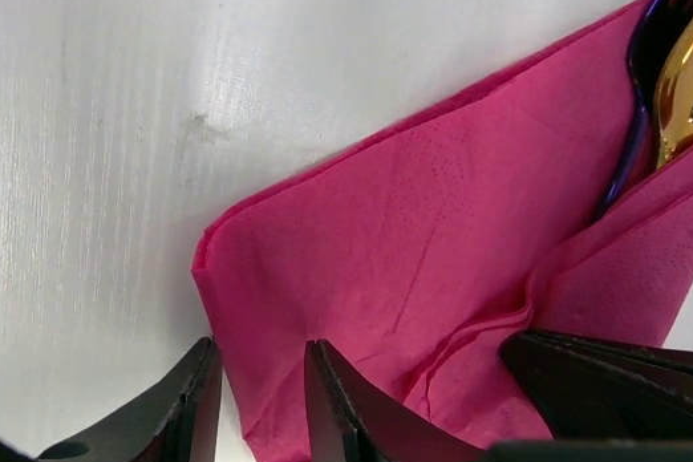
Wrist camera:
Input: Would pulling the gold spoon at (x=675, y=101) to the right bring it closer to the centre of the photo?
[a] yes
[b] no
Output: b
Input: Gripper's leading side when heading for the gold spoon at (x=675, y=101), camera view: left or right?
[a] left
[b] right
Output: b
